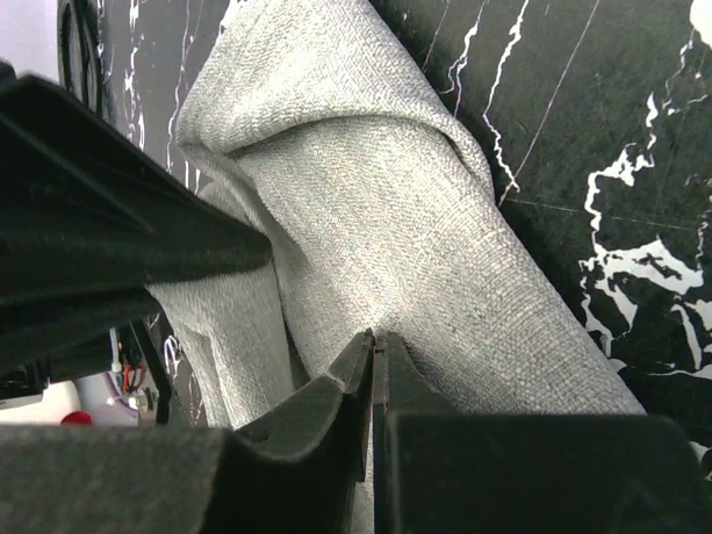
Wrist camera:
Quick one: fingertip distance to the cloth at [323, 136] in meters? A rough figure will do. Just the number. Answer: 0.06
